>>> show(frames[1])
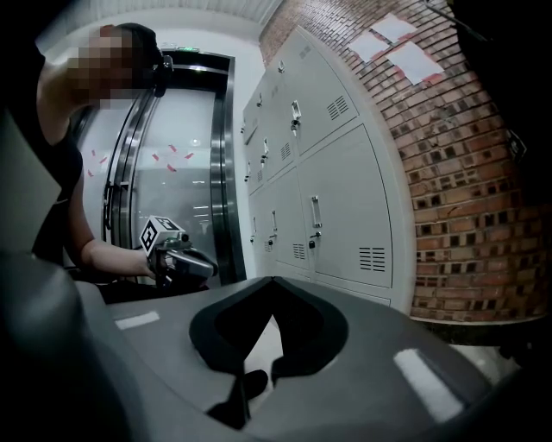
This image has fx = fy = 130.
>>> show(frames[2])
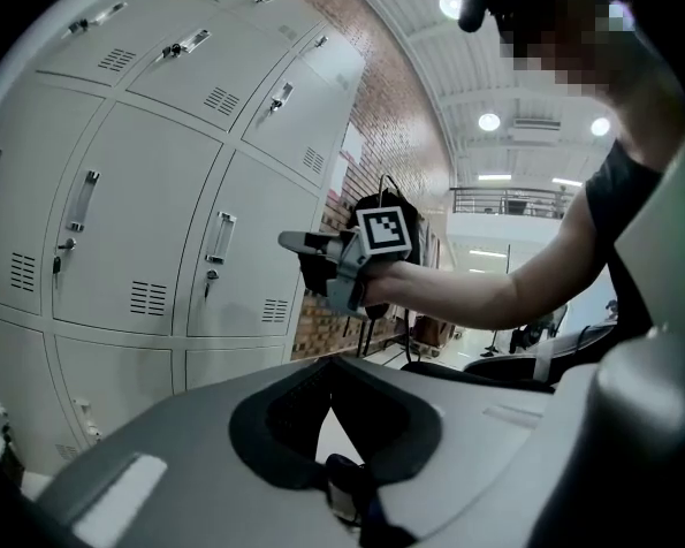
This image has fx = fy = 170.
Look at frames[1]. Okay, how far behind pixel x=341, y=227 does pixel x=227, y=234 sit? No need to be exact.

Depth difference is 25 inches.

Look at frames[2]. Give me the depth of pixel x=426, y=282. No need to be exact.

That's 9 inches.

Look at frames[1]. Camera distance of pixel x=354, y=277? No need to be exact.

It's roughly 13 inches from the lens.

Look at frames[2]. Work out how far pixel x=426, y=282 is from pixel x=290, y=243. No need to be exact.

It's about 8 inches.

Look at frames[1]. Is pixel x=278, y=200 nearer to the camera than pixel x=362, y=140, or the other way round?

That's pixel x=362, y=140.

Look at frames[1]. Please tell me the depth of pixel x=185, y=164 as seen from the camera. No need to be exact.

Roughly 38 inches from the viewpoint.

